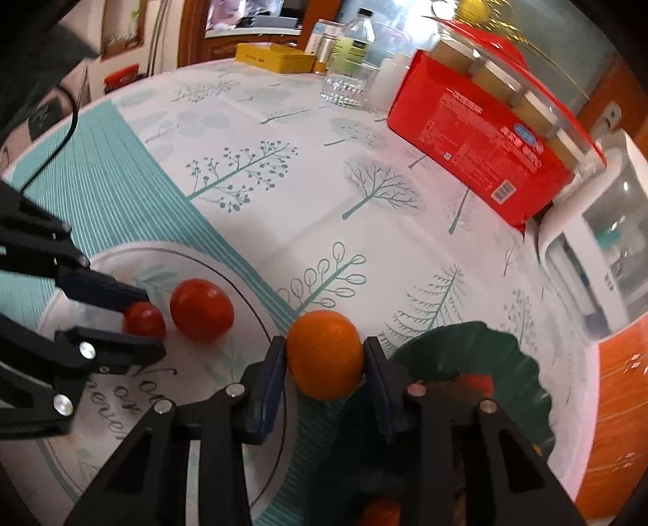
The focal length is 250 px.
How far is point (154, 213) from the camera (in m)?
0.155
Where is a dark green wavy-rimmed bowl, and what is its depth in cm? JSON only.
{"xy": [356, 470], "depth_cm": 9.9}
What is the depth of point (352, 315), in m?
0.162
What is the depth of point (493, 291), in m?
0.219
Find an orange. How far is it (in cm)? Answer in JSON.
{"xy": [325, 357], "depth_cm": 10.3}
